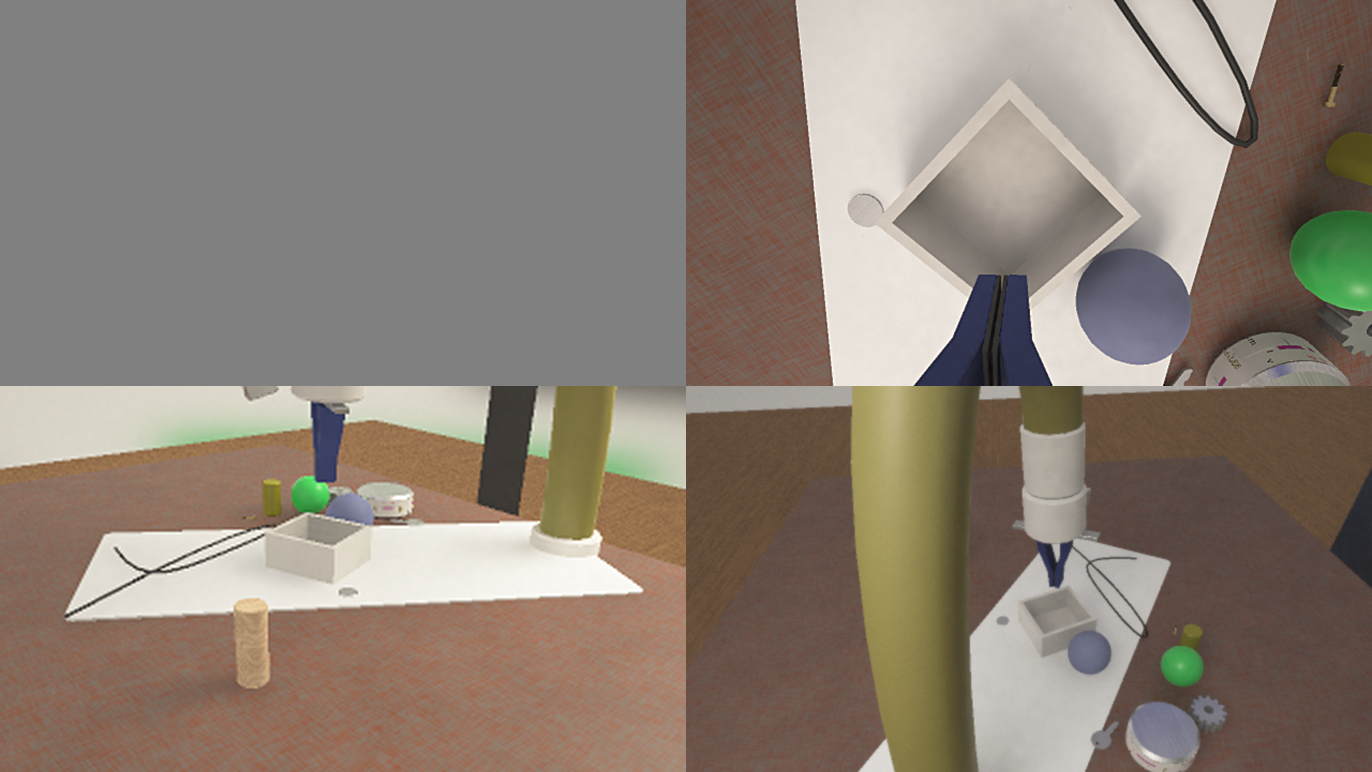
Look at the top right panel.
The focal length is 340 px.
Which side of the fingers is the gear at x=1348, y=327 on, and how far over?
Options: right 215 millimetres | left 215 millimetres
right 215 millimetres
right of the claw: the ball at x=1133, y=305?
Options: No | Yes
Yes
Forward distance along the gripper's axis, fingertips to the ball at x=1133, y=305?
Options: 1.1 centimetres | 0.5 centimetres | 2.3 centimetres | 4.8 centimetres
4.8 centimetres
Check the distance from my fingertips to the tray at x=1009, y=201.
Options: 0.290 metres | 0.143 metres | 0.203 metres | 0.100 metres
0.100 metres
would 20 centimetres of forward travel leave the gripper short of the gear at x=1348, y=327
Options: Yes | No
No
